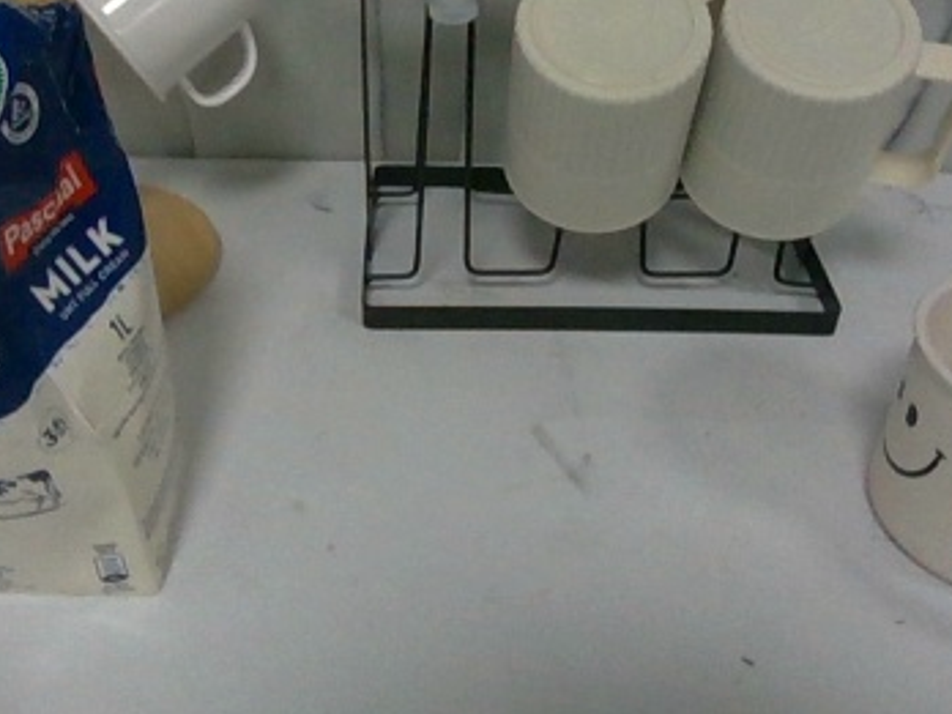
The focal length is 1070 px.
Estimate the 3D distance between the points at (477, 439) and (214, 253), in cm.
17.5
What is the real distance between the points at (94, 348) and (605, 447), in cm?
22.6
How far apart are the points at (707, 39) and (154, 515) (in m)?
0.276
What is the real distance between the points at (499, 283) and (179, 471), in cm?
20.3
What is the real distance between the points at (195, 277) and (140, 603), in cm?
18.9
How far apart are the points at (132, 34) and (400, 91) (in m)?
0.164
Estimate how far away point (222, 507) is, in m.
0.424
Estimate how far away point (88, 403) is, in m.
0.341
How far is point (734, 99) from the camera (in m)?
0.419
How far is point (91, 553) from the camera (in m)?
0.372
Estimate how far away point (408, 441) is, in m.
0.480
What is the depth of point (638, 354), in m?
0.511
